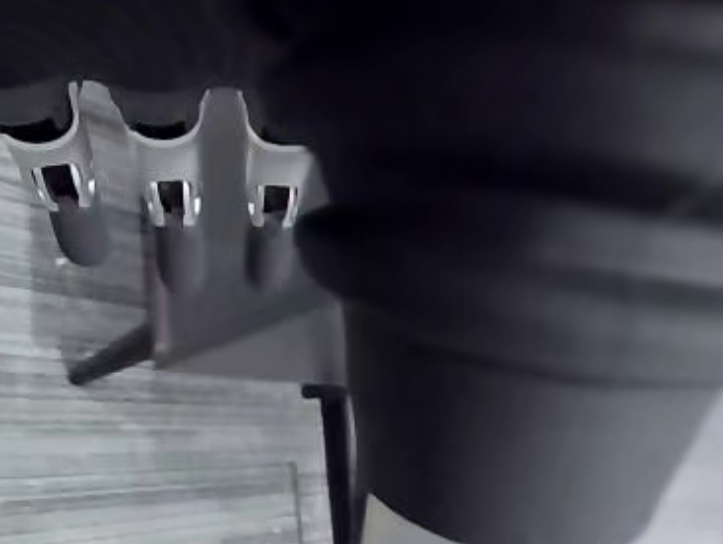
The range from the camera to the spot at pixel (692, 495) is 24.5 inches.
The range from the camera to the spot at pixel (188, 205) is 6.3 inches.
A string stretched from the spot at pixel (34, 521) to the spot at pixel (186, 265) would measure 19.7 inches.
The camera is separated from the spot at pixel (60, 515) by 21.6 inches.
